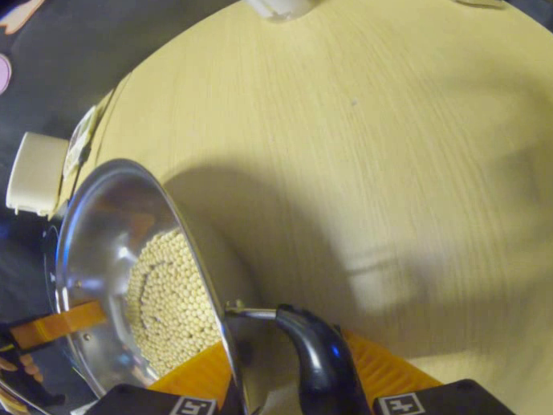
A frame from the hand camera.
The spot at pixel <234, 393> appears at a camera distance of 2.8 in.
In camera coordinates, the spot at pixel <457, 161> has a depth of 4.7 in.
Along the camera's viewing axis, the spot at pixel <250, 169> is 7.5 in out.
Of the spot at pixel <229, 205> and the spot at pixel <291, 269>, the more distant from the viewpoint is the spot at pixel <229, 205>.
